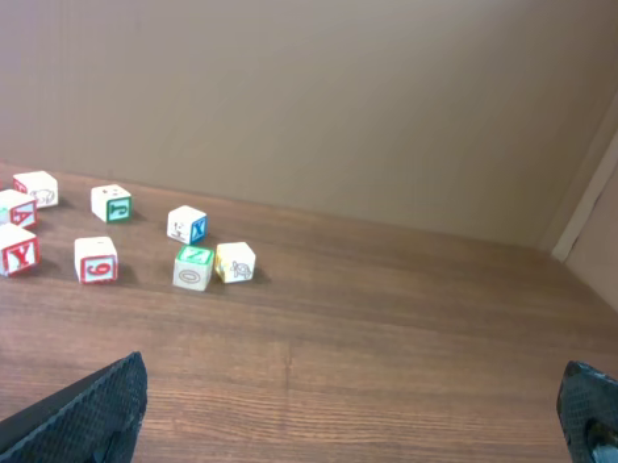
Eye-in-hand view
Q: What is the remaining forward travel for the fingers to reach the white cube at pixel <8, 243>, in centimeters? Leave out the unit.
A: 24.3
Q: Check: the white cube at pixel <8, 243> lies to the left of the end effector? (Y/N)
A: Y
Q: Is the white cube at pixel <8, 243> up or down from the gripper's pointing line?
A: down
